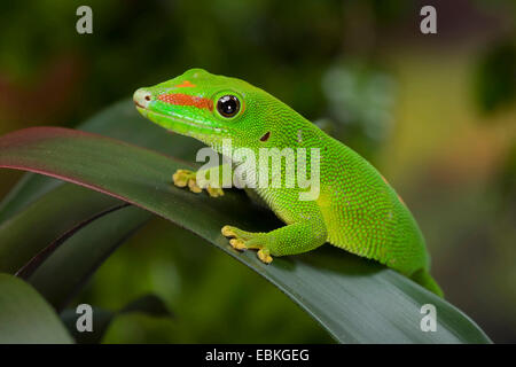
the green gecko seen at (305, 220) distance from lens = 244 mm.
